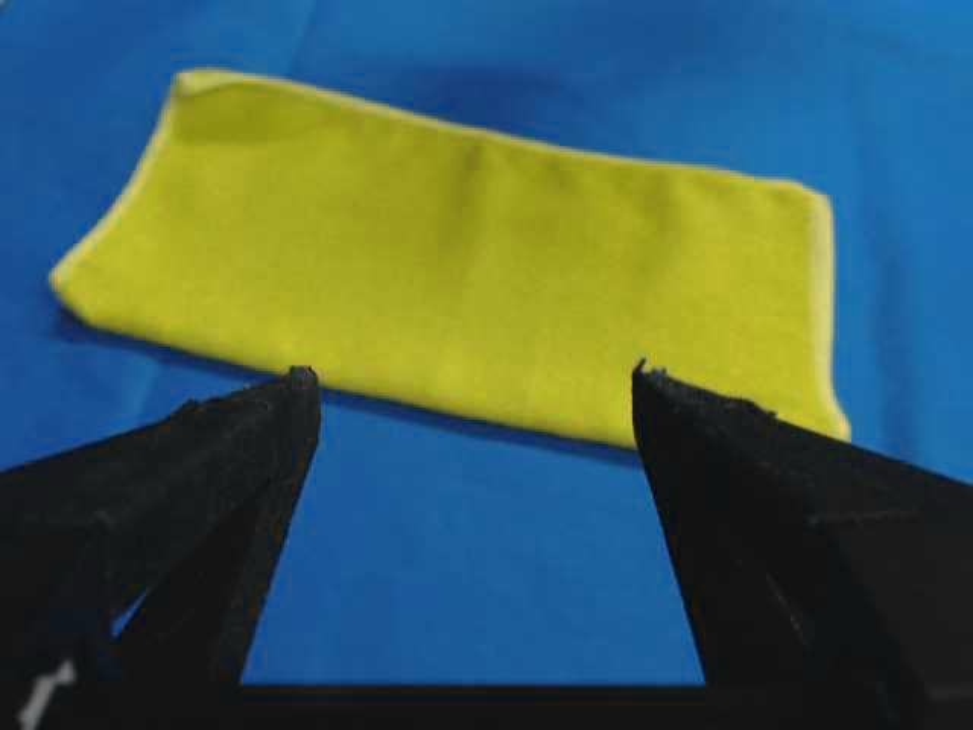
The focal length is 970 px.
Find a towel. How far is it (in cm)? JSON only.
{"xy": [456, 276], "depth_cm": 36.6}
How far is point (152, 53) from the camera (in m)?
0.443
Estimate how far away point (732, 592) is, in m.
0.130
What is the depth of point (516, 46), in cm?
45.3
